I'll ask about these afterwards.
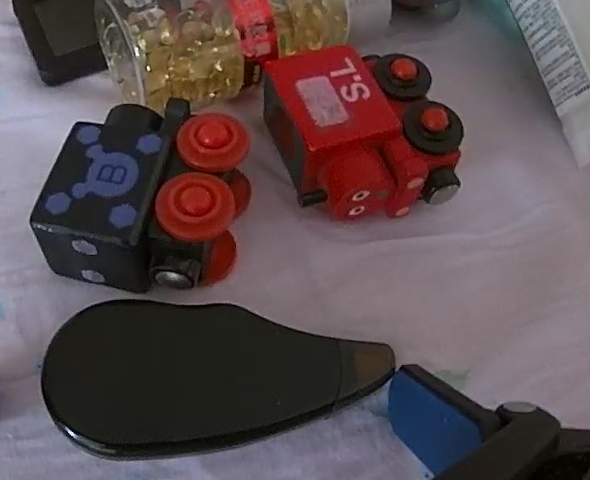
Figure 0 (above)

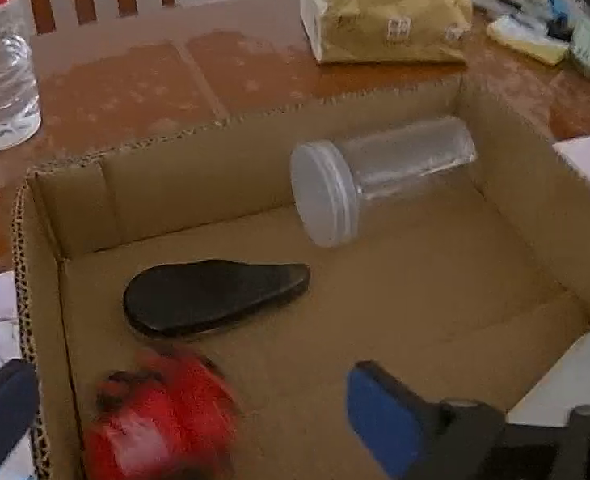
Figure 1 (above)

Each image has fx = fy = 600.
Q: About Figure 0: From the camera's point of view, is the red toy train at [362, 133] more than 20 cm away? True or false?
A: False.
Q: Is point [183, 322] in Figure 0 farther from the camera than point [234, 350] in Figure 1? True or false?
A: False.
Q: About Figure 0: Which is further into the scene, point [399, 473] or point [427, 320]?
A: Point [427, 320].
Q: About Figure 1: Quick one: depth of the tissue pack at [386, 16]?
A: Approx. 44.1 cm.
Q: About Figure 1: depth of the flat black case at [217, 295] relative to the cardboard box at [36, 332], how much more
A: Approx. 6.7 cm.
